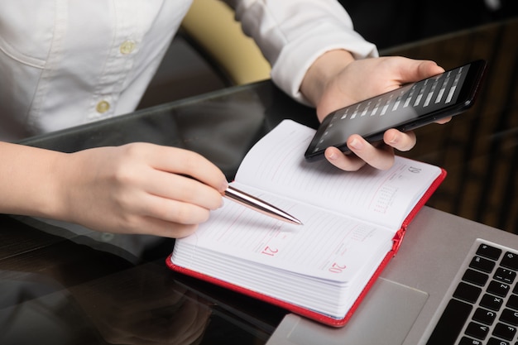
**Pick the farther one: the lined page at pixel (287, 240) or the shirt cuff. Return JSON.**
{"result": "shirt cuff"}

**Could you tell me how far apart the notebook at pixel (325, 234) and the pen at pixel (259, 205) really are, in inches? Return JSON.**
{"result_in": 2.0}

**In this image, which is closer: the black smartphone at pixel (400, 109) or the red notebook cover? Return JSON.**
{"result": "red notebook cover"}

